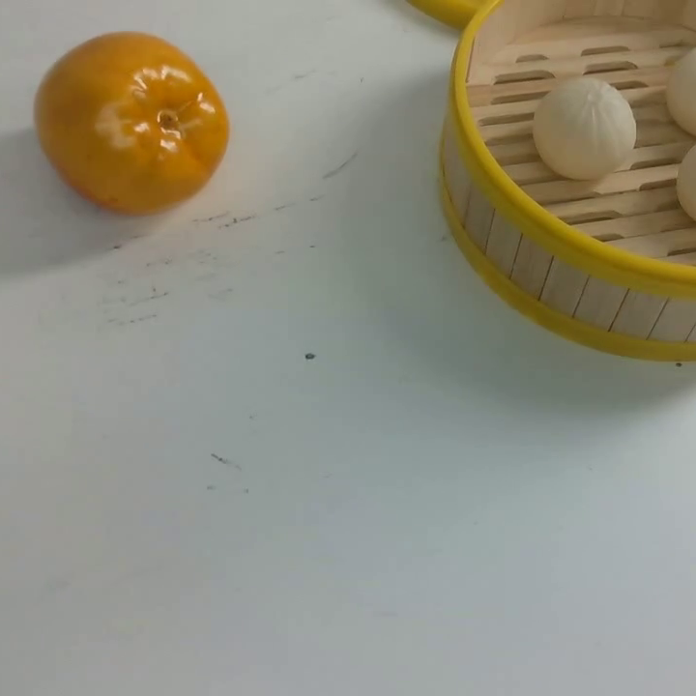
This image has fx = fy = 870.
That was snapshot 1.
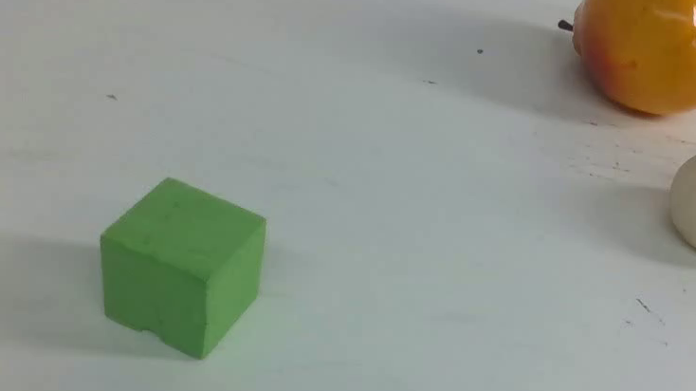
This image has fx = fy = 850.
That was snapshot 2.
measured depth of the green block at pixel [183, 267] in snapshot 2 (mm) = 236
